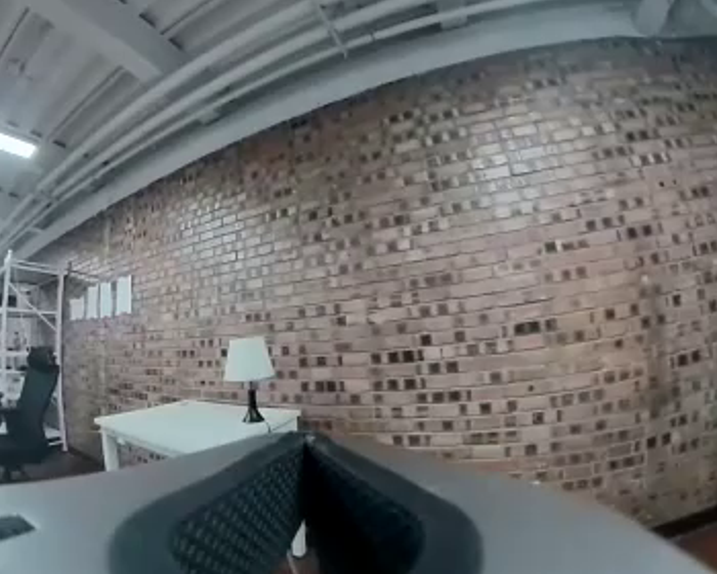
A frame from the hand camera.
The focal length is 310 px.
depth at the spot at (347, 173) = 4.8 feet.
measured distance the spot at (343, 97) to the spot at (136, 191) = 5.9 feet.
camera-to-spot at (95, 111) distance = 5.5 feet.
